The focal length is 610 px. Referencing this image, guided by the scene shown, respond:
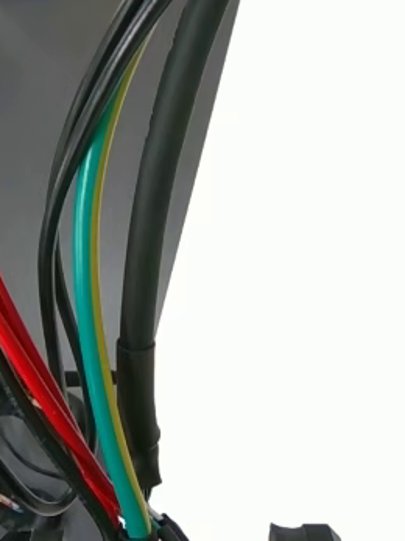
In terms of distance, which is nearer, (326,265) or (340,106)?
(326,265)

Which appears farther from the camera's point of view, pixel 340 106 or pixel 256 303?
pixel 340 106

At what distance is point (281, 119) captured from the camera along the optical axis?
0.561 m

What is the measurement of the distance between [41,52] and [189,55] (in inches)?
98.00

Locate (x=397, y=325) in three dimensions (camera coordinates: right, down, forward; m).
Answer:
(0.129, 0.036, 0.407)

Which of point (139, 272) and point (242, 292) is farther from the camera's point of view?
point (242, 292)

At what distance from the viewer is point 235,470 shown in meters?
0.400

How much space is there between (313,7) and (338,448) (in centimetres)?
45.4

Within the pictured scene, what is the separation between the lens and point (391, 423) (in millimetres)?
373

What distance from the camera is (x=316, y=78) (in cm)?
56.8

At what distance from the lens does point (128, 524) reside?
0.089 meters

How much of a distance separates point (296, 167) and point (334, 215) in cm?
6.6

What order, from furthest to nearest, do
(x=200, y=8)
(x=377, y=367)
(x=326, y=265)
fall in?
(x=326, y=265) → (x=377, y=367) → (x=200, y=8)

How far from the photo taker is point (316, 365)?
0.417 metres

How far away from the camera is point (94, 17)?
2.309m

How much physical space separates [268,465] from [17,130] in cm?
194.0

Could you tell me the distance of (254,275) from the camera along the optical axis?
0.481 metres

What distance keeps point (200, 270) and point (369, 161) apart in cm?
16.2

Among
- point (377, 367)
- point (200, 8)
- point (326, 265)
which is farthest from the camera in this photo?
point (326, 265)

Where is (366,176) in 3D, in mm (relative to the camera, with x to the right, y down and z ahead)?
(129, -74, 485)

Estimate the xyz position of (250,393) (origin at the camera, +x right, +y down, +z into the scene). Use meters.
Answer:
(0.033, 0.086, 0.427)

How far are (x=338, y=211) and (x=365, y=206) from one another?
20mm

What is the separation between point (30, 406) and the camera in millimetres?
89
